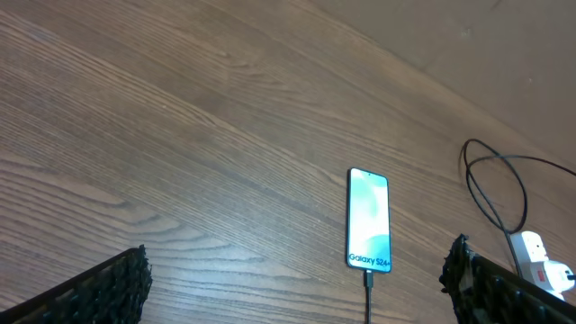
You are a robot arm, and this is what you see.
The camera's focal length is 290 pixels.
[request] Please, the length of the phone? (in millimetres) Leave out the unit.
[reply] 153
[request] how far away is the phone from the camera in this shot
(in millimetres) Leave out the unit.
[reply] 429
